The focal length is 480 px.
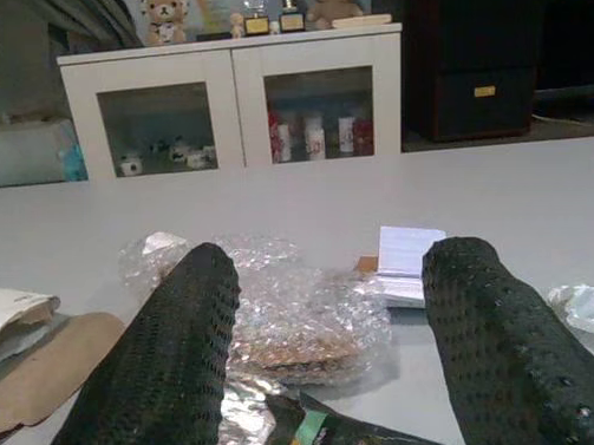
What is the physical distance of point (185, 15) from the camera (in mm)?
1185

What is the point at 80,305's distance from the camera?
34.8cm

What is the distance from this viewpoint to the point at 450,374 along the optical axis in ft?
0.296

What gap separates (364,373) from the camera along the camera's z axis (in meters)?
0.253

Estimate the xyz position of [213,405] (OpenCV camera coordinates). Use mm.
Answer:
(-13, 29, 75)

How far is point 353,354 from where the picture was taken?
0.772 ft

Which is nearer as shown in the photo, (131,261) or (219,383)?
(219,383)

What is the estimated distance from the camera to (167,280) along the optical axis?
0.270 ft

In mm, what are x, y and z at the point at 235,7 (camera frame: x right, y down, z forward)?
(-156, -544, 1210)

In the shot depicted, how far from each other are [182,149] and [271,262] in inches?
35.80

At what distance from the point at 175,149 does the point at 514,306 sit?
1.085 meters

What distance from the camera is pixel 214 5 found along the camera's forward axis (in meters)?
1.201

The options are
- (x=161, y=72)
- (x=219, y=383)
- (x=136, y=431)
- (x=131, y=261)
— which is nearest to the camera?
(x=136, y=431)

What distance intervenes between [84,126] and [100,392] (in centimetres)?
107.0

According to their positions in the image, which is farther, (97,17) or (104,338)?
(97,17)

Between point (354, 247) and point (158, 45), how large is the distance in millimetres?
995

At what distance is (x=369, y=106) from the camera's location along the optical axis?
107.0 centimetres
